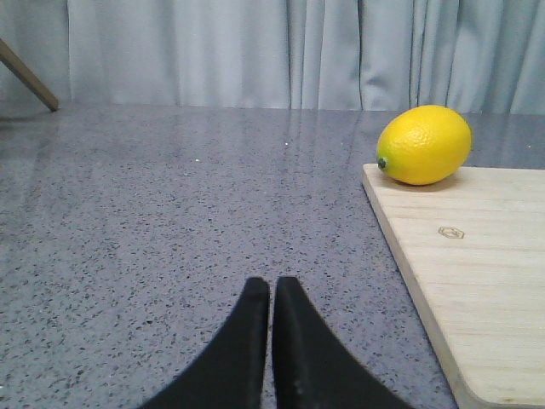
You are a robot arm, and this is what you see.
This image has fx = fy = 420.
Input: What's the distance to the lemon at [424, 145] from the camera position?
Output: 338mm
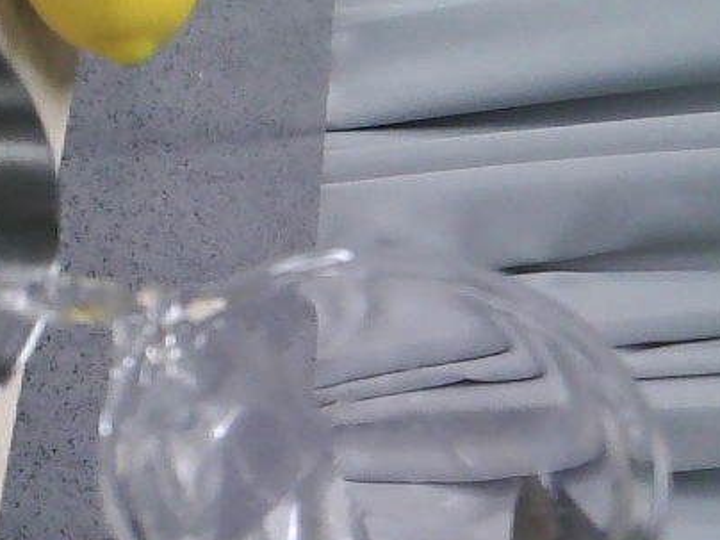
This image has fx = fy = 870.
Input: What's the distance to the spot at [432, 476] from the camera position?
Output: 97mm
